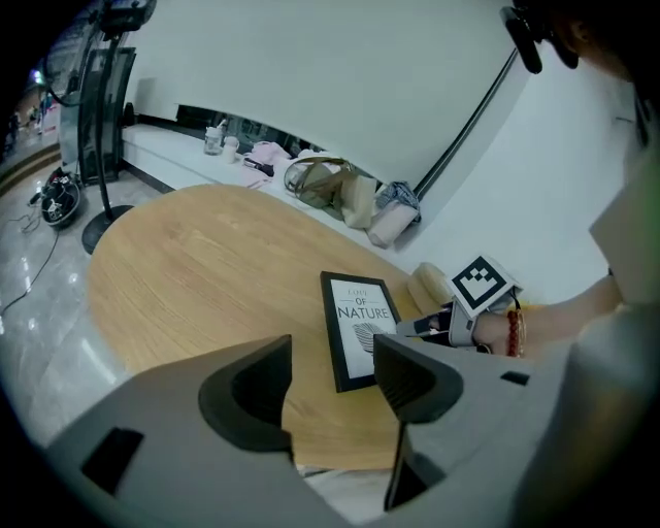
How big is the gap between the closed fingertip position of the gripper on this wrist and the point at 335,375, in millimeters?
116

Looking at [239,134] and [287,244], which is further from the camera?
[239,134]

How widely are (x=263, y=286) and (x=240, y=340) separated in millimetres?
90

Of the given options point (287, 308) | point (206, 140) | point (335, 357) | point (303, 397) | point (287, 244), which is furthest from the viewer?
point (206, 140)

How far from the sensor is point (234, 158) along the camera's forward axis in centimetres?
65.0

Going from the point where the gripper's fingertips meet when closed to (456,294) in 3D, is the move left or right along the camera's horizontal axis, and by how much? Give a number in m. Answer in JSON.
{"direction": "right", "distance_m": 0.149}

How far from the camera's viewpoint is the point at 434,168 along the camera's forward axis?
0.711m

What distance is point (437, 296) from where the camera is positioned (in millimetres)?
346

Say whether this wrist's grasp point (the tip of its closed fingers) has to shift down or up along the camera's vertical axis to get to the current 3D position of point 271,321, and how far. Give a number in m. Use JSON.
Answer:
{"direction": "down", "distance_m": 0.027}

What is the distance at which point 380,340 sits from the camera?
0.271ft

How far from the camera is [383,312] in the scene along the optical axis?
0.976 ft

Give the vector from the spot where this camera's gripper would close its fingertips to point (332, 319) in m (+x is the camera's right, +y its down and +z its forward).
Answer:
(-0.007, 0.036, 0.123)

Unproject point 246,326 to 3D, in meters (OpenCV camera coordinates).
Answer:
(-0.108, 0.082, 0.175)

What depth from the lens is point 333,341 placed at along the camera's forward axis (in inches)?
8.13

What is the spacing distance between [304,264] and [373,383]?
23.8 centimetres

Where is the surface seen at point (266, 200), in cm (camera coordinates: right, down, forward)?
(-19.0, -17.9, 41.6)

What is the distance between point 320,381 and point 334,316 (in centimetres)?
9.8

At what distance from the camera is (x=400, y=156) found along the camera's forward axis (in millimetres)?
714

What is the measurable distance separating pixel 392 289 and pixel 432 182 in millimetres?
743

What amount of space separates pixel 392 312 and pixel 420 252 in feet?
1.794

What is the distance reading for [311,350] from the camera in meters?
0.193

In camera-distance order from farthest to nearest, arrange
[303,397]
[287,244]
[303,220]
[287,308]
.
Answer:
[303,220] > [287,244] > [287,308] > [303,397]

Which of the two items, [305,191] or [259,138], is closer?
[305,191]

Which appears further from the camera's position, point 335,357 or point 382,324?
point 382,324

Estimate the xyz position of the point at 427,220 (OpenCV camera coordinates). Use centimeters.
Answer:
(45.7, -20.1, 66.6)

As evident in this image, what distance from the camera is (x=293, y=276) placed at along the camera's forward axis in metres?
0.272

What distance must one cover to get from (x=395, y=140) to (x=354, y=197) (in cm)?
43.2
